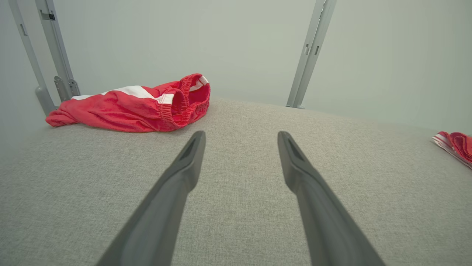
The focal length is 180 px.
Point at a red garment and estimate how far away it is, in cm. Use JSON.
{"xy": [133, 108], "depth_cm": 29.7}
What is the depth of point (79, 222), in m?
0.178
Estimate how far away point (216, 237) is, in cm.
18.4
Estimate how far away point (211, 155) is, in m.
0.274
